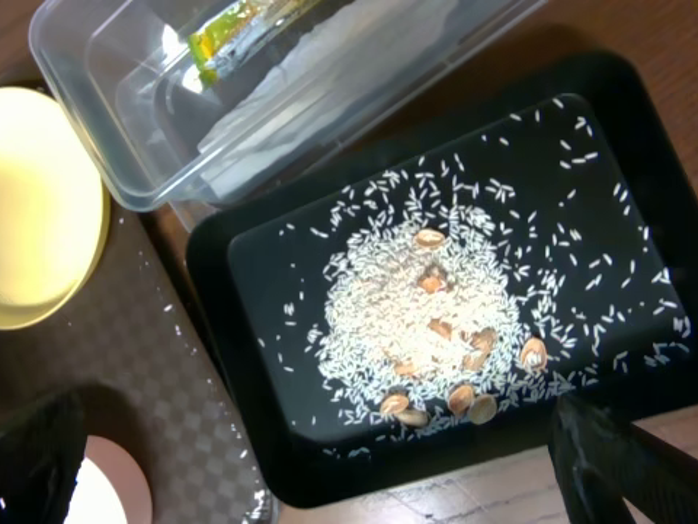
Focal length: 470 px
From the wrist camera, does the black tray at pixel (239,248) show up left or right of the gripper?
Answer: Left, as far as I can tell.
How far does the hand have to reach forward to get level with the black tray at pixel (239,248)?
Answer: Still 230 mm.
